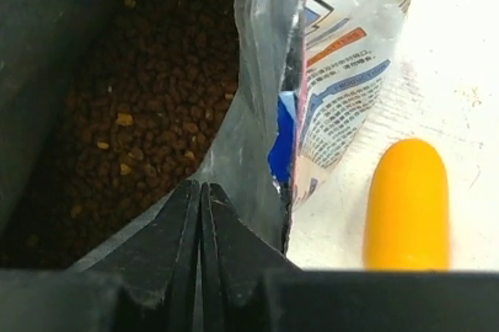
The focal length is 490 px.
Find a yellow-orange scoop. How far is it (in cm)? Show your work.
Position in the image: (406, 230)
Edge pixels: (368, 204), (447, 204)
Span in pixels = 447 - 368 = 79 px
True span ~ 5.6 cm
Distance from the camera = focal length * true span / span in pixels = 490 * 5.6 / 79 = 34.7 cm
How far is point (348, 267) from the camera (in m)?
0.381
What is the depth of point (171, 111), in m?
0.275
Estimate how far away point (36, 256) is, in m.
0.293
